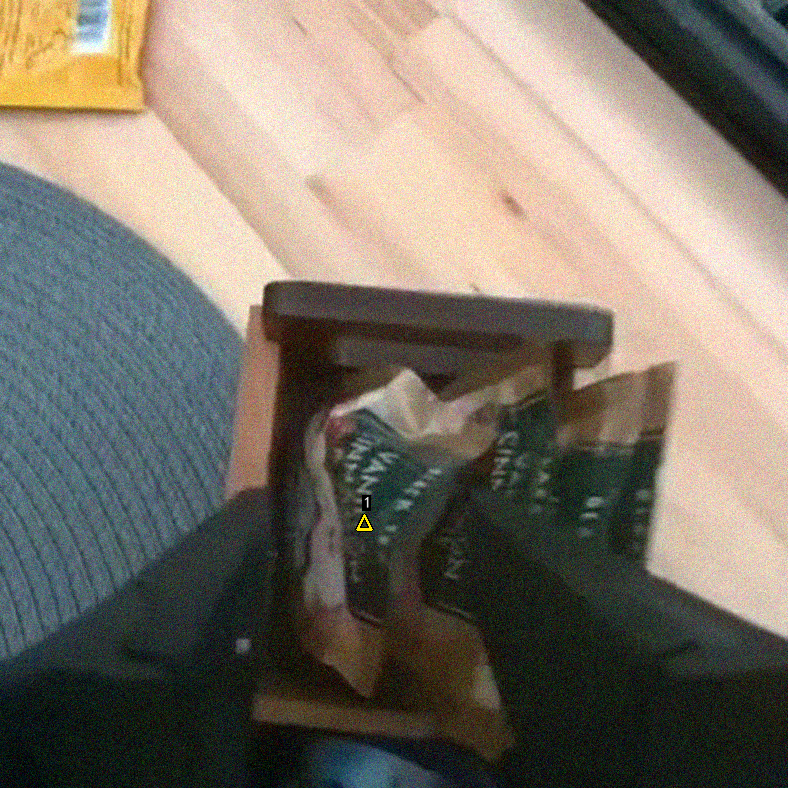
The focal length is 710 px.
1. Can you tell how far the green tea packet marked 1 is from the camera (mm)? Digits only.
134
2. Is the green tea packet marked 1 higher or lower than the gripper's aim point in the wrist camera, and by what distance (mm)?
down 14
